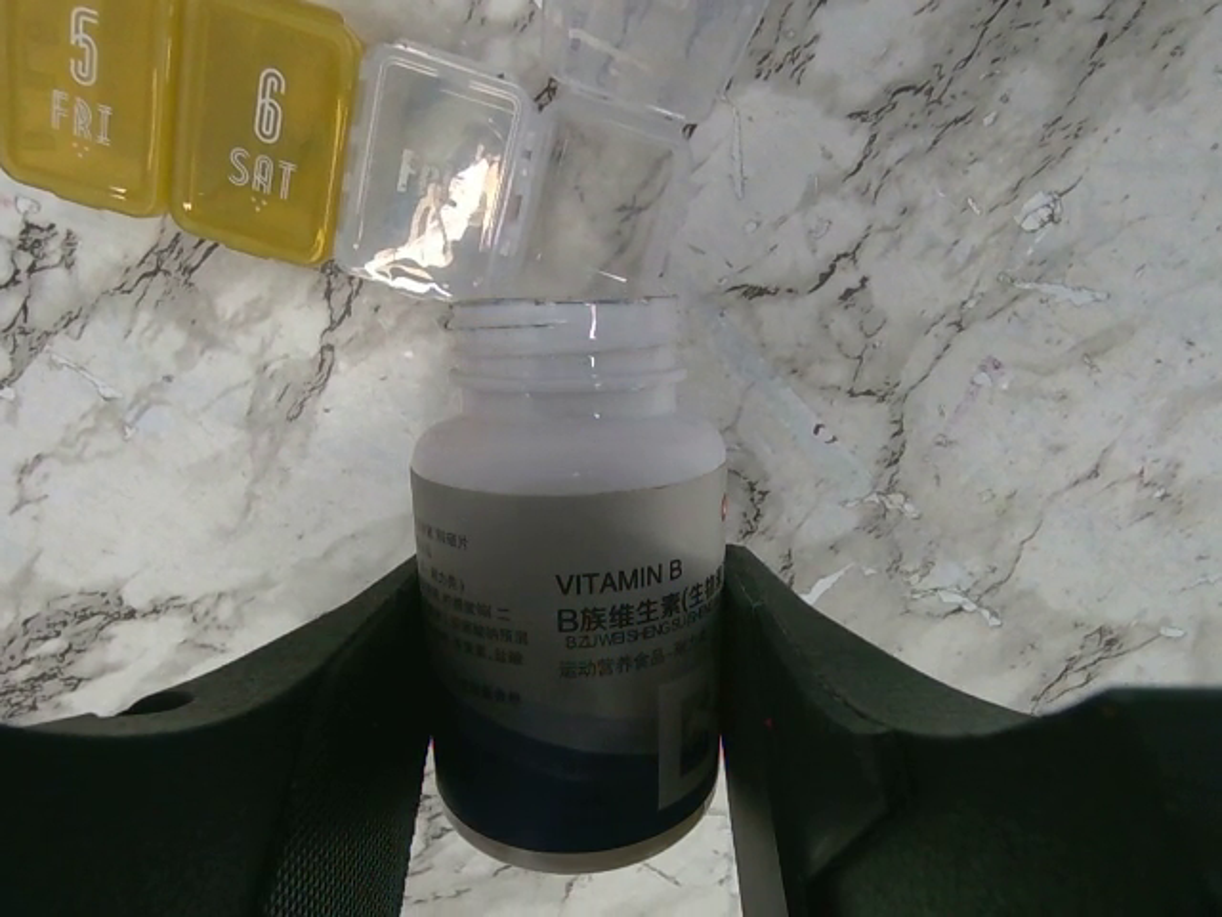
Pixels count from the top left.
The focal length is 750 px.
What would a ruler say the bottle is, lengthwise?
=> About 8.3cm, I think.
Do you know how wide the bottle is?
=> 4.5cm wide.
How far is the bottle from me, looking through this camera?
=> Roughly 9.8cm.
